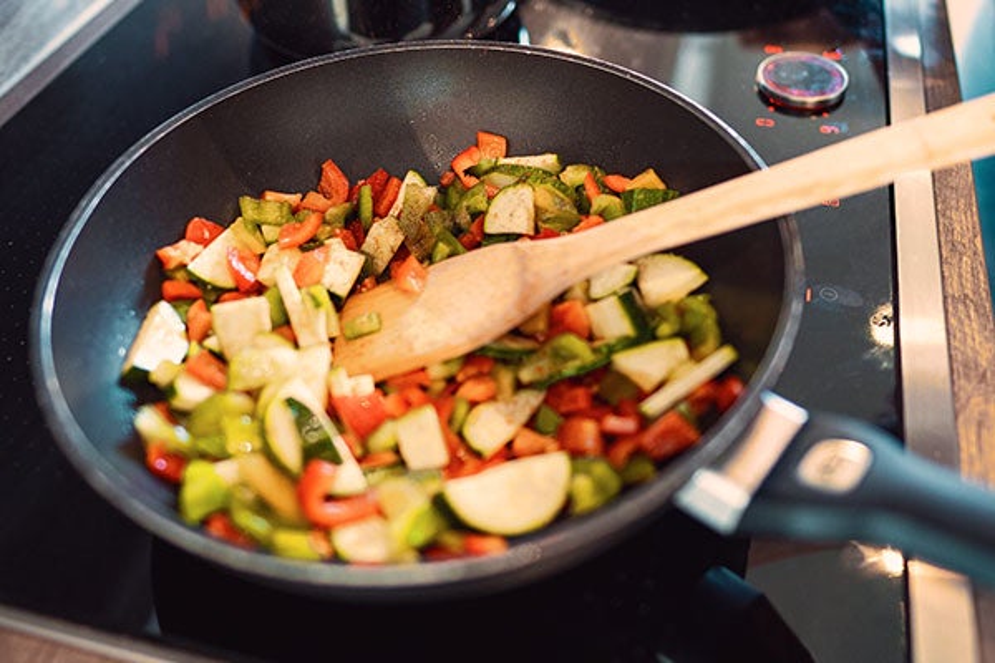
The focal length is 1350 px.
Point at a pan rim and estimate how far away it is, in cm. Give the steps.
Pixel: (435, 571)
Edges: (43, 405), (780, 372)
Apparent span = sqrt((780 - 43)^2 + (405 - 372)^2) = 738 px
True span ≈ 22.9 cm
Depth = focal length * true span / apparent span = 1350 * 22.9 / 738 = 41.9 cm
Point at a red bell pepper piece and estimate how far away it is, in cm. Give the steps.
Pixel: (327, 506)
Edges: (300, 479), (364, 517)
Apparent span = sqrt((364 - 300)^2 + (517 - 479)^2) = 74 px
True span ≈ 2.5 cm
Depth = focal length * true span / apparent span = 1350 * 2.5 / 74 = 45.6 cm
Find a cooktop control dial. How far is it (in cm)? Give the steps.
Pixel: (801, 82)
Edges: (757, 75), (846, 87)
Apparent span = sqrt((846 - 757)^2 + (87 - 75)^2) = 90 px
True span ≈ 4.5 cm
Depth = focal length * true span / apparent span = 1350 * 4.5 / 90 = 67.5 cm
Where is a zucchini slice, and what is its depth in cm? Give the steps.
Pixel: (513, 494)
Edges: (450, 508), (569, 479)
Apparent span = sqrt((569 - 450)^2 + (508 - 479)^2) = 122 px
True span ≈ 4.1 cm
Depth = focal length * true span / apparent span = 1350 * 4.1 / 122 = 45.4 cm
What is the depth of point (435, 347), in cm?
51.9
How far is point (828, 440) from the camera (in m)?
0.44
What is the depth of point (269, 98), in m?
0.59
